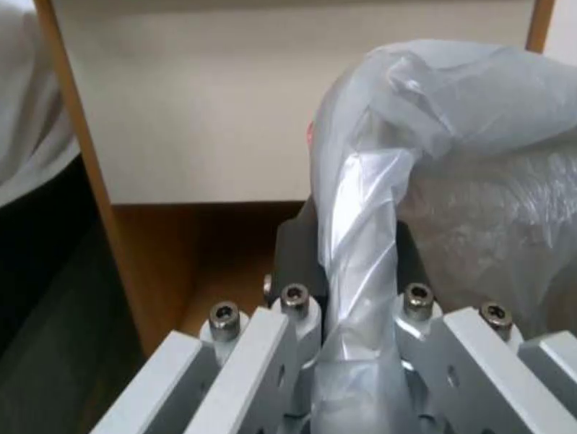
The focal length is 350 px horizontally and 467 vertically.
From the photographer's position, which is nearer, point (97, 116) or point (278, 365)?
point (278, 365)

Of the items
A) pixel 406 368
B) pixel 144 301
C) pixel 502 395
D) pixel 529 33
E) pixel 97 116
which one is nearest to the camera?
pixel 502 395

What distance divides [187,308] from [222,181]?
0.874ft

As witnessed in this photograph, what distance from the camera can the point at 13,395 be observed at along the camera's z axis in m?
0.387

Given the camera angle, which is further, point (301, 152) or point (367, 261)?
point (301, 152)

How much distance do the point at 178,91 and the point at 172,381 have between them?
24.7 cm

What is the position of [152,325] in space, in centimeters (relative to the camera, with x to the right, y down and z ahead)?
(-16.3, 9.7, 43.7)

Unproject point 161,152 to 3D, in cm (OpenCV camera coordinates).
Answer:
(-11.3, -4.3, 32.0)

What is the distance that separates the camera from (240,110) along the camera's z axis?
296mm

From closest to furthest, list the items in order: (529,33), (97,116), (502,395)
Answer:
(502,395) < (529,33) < (97,116)

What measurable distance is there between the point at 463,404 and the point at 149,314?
40.7 cm

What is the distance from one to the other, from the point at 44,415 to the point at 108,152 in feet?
0.910

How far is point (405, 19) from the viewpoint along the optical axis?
0.252 meters

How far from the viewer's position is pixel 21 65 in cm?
33.1

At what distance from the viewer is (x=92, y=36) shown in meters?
0.279

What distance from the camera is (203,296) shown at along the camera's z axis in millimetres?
566

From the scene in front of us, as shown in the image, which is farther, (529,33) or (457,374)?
(529,33)

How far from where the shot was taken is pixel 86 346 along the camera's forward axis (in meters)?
0.505

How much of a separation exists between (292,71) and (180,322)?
1.161 feet

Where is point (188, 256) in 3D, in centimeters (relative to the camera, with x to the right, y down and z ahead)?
(-15.1, 4.4, 54.6)

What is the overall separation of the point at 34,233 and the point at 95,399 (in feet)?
0.752

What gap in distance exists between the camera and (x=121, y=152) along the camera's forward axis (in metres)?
0.324

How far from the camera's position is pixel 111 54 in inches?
11.20
